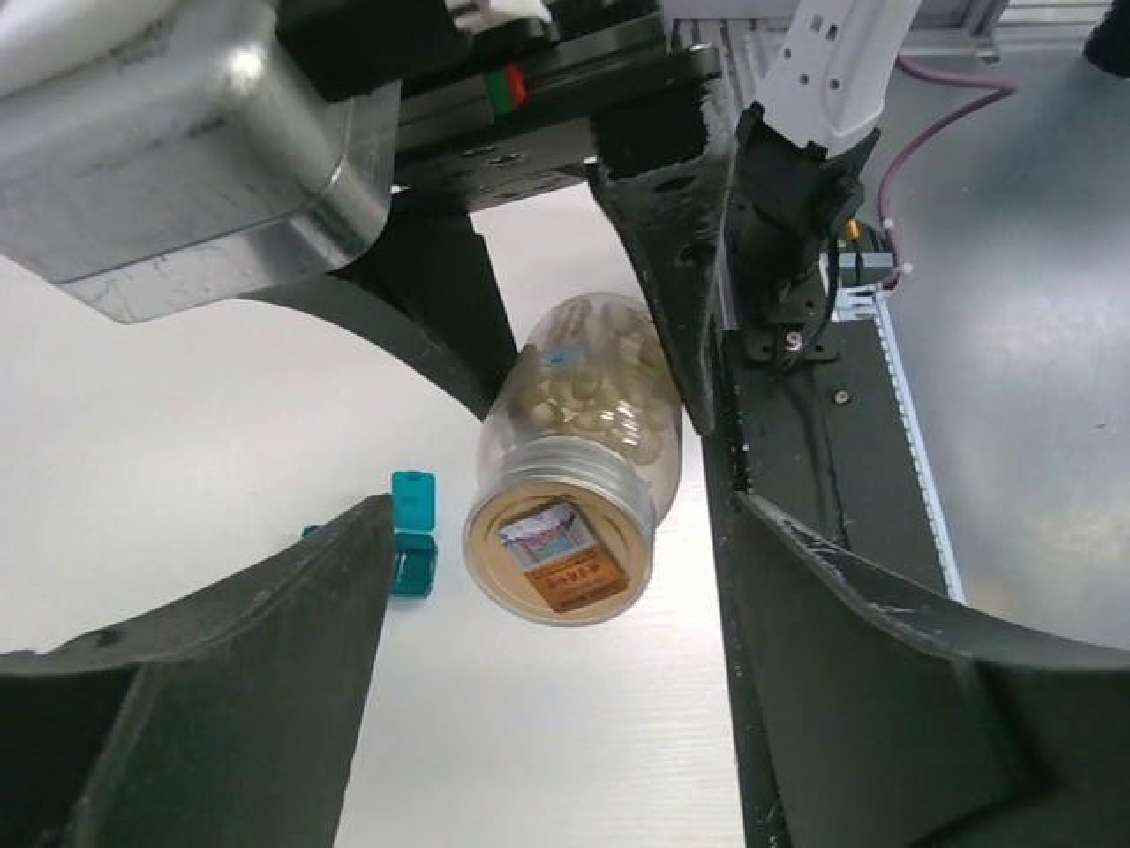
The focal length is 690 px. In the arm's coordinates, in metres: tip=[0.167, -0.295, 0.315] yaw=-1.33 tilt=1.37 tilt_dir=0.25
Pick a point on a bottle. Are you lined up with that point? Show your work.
Bottle: pixel (583, 428)
Going straight down, the gripper lands at: (562, 511)
Offset right in the image ≈ 0.005 m
Offset up in the image ≈ 0.019 m
Image right, in the arm's axes = (cos(yaw), sin(yaw)) = (cos(-1.33), sin(-1.33)) = (0.238, -0.971)
Image up, in the arm's axes = (-sin(yaw), cos(yaw)) = (0.971, 0.238)
Move = offset right · image right + offset up · image up = 0.005 · (0.238, -0.971) + 0.019 · (0.971, 0.238) = (0.020, 0.000) m
Goal = tip + move = (0.167, -0.295) + (0.020, 0.000) = (0.187, -0.295) m
Length of the move = √(0.020² + 0.000²) = 0.02000 m
Lined up (within 0.02 m)? 0.02000 ≥ 0.02, so no
